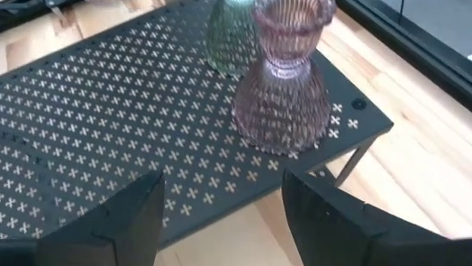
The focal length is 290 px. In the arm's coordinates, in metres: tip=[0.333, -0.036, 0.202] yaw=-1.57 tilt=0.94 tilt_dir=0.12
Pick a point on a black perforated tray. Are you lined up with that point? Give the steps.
Black perforated tray: at (112, 110)
Where the gripper would land, going straight down: (244, 265)
Offset right in the image ~ -0.096 m
Offset up in the image ~ 0.101 m
Image right, in the arm's axes = (cos(yaw), sin(yaw)) = (cos(-1.57), sin(-1.57)) = (0.001, -1.000)
Image up, in the arm's axes = (-sin(yaw), cos(yaw)) = (1.000, 0.001)
Move = offset right * image right + offset up * image up = -0.096 * (0.001, -1.000) + 0.101 * (1.000, 0.001) = (0.101, 0.096) m
Goal = tip + move = (0.333, -0.036) + (0.101, 0.096) = (0.434, 0.060) m
Distance to move = sqrt(0.101**2 + 0.096**2) = 0.139 m
Lined up (within 0.02 m)? 0.139 >= 0.02, so no
